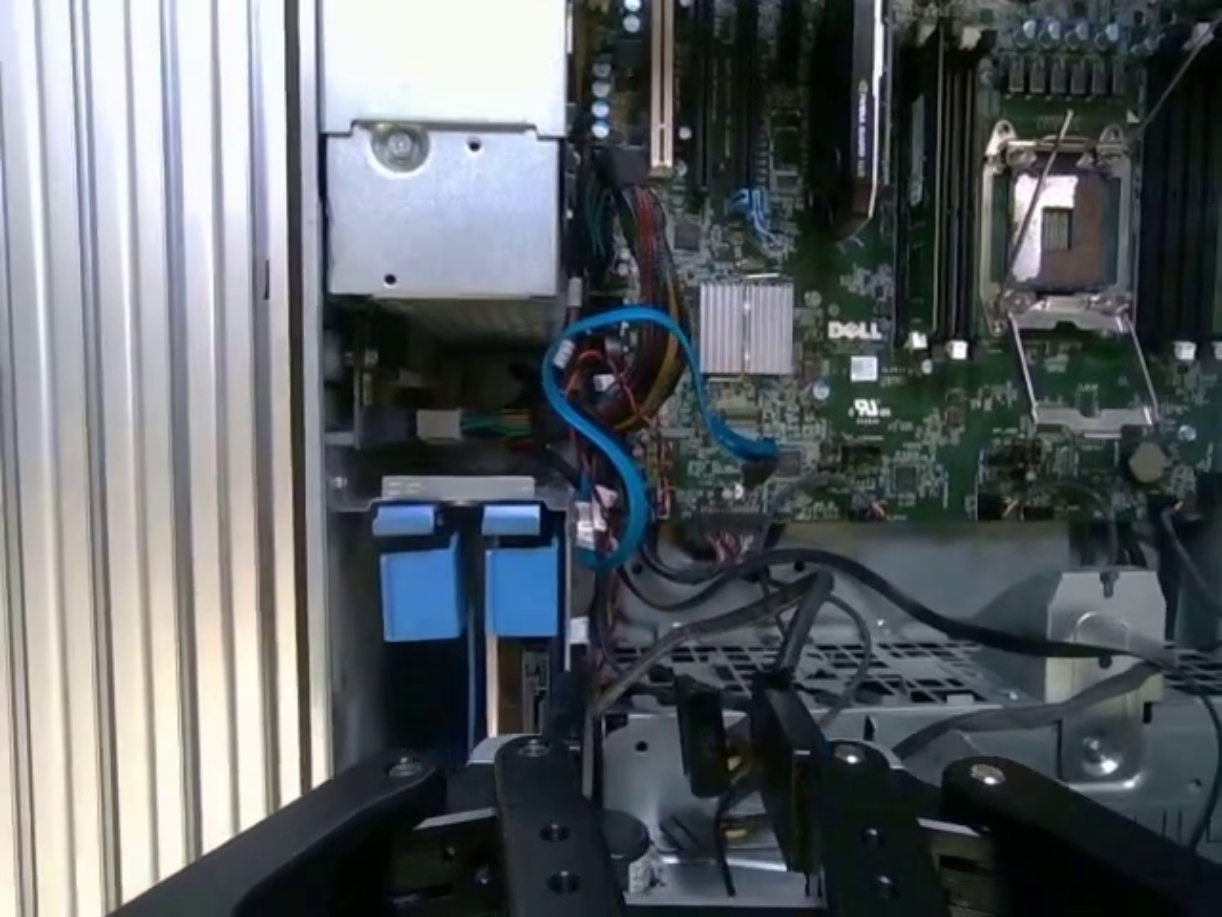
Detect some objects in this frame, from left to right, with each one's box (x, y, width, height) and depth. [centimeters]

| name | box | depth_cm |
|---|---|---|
| blue plastic drive latch | [372, 504, 94, 138] | 22.0 |
| blue plastic drive latch | [481, 504, 80, 134] | 22.1 |
| green motherboard | [642, 0, 580, 522] | 37.0 |
| black RAM slot | [682, 0, 34, 195] | 34.9 |
| silver metal heatsink | [699, 283, 95, 93] | 35.4 |
| black RAM slot | [731, 0, 33, 189] | 35.2 |
| black RAM slot | [894, 36, 47, 310] | 34.6 |
| black RAM slot | [932, 32, 32, 310] | 35.0 |
| black RAM slot | [939, 50, 41, 290] | 35.3 |
| CPU socket | [978, 120, 181, 317] | 36.8 |
| black RAM slot | [1136, 44, 86, 306] | 37.0 |

